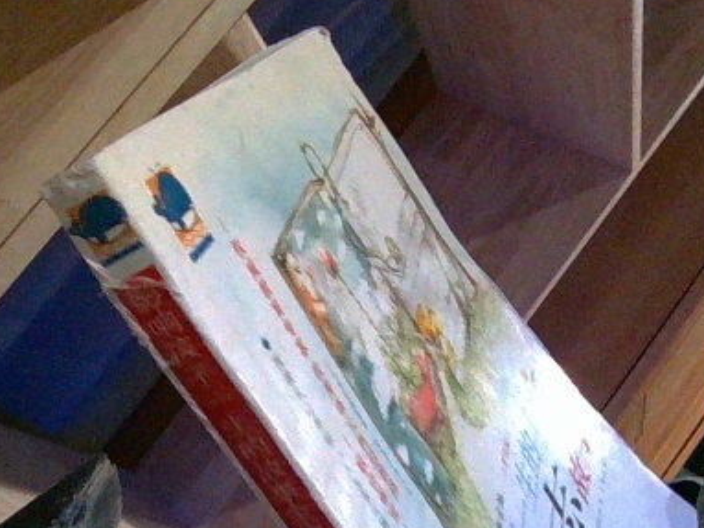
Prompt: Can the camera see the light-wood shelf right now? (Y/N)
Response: Y

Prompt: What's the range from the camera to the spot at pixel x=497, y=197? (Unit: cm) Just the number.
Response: 90

